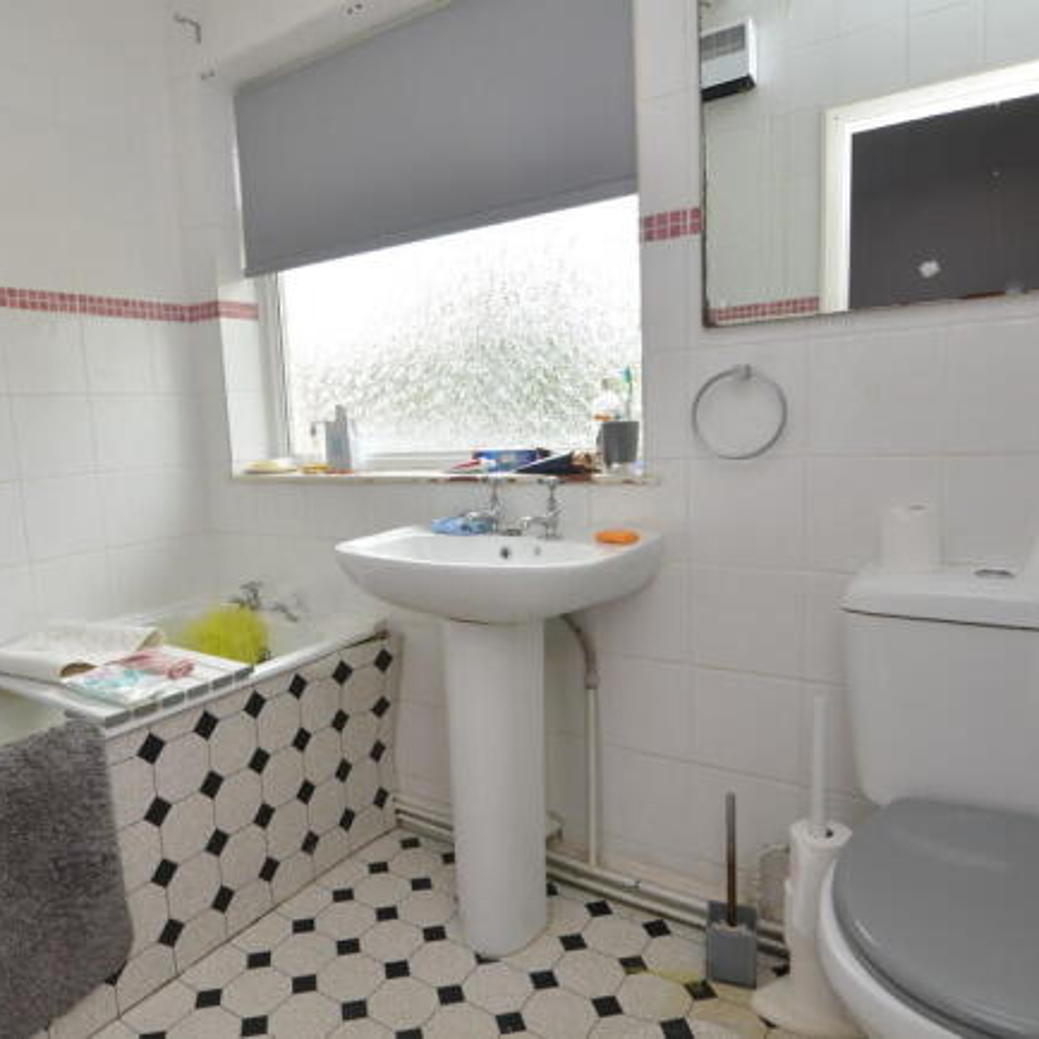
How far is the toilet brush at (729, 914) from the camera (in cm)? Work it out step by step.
Edge pixels: (732, 793), (730, 986)
Physical span across the line of sight ≈ 35.1 cm
Span in pixels = √((732 − 730)² + (986 − 793)²) = 193 px
Focal length ≈ 780 px
Depth = focal length × physical span / span in pixels = 780 × 35.1 / 193 = 141.9 cm
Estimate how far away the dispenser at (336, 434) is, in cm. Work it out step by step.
Edge pixels: (336, 406), (341, 473)
Physical span across the line of sight ≈ 18.2 cm
Span in pixels = √((341 − 336)² + (473 − 406)²) = 67 px
Depth = focal length × physical span / span in pixels = 780 × 18.2 / 67 = 211.9 cm
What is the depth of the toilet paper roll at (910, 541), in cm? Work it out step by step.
Edge pixels: (910, 503), (910, 571)
Physical span across the line of sight ≈ 10.7 cm
Span in pixels = 571 − 503 = 68 px
Depth = focal length × physical span / span in pixels = 780 × 10.7 / 68 = 122.7 cm
